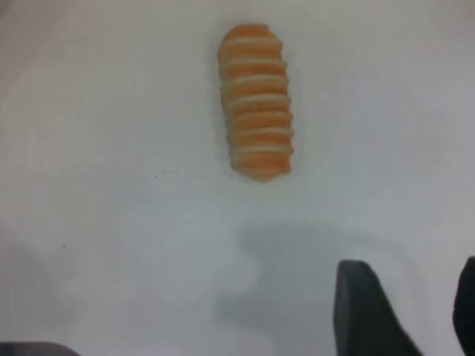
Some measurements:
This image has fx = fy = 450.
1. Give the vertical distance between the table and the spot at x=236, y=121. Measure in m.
Its height is 0.035 m.
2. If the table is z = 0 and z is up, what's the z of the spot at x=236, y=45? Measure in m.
It's 0.038 m up.
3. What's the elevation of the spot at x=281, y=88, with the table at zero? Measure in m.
It's 0.036 m up.
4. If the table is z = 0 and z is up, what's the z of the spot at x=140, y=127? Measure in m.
Its height is 0.000 m.
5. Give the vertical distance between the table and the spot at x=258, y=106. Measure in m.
Its height is 0.042 m.
